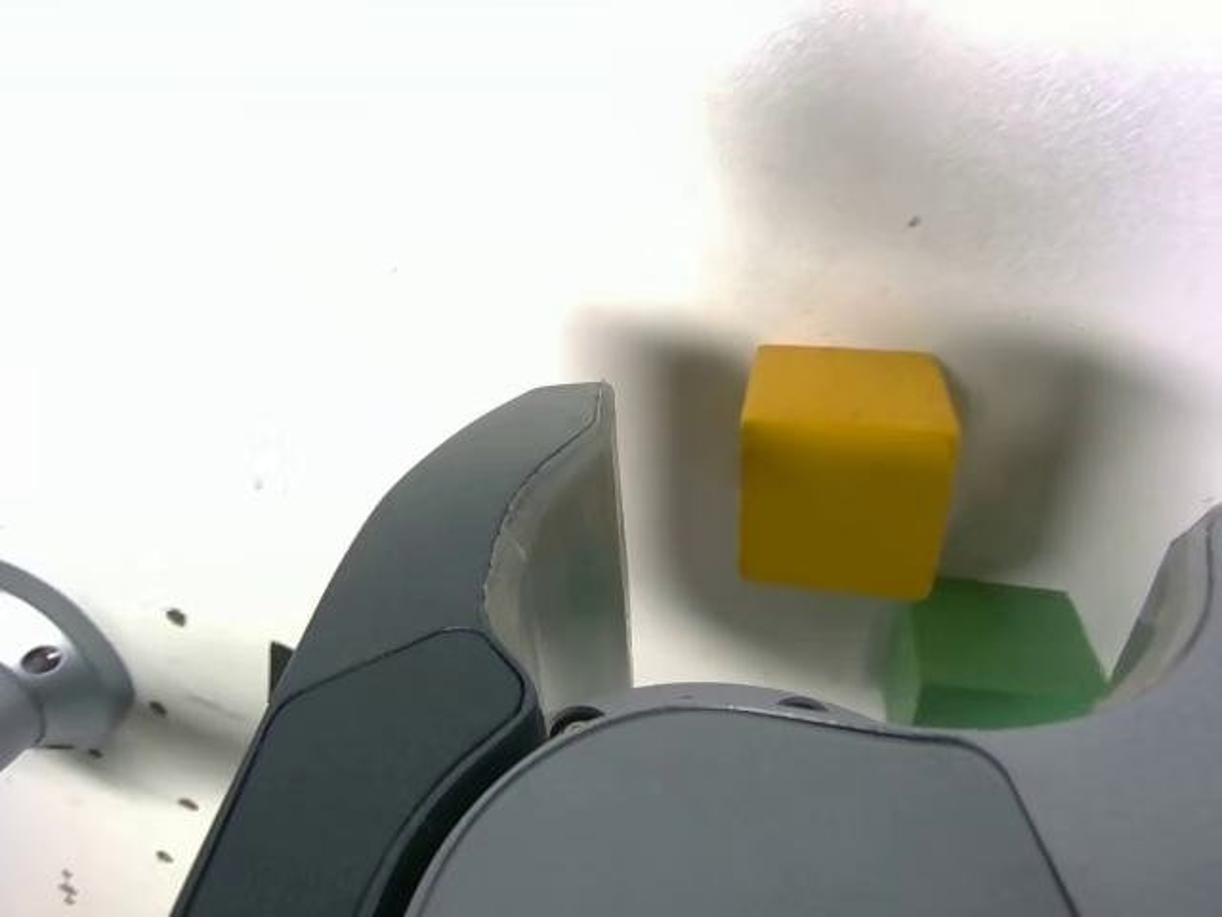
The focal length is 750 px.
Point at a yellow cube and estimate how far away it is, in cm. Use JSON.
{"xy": [850, 430], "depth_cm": 14.1}
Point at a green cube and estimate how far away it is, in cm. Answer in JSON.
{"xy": [982, 654], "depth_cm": 17.2}
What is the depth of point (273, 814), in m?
0.061
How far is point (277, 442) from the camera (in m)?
0.230
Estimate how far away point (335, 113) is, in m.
0.175
